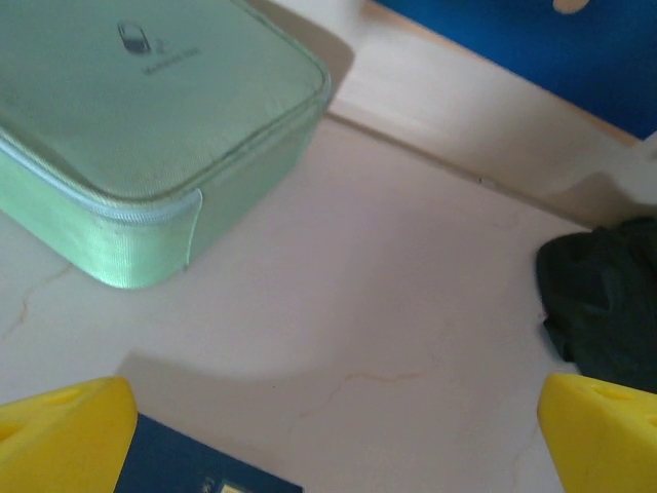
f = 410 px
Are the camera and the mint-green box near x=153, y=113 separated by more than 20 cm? yes
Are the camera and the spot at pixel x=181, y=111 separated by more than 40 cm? no
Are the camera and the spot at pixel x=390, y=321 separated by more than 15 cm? yes
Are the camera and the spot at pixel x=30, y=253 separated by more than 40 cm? no
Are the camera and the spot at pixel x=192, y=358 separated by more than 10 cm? yes
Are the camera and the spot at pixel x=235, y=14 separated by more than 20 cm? yes
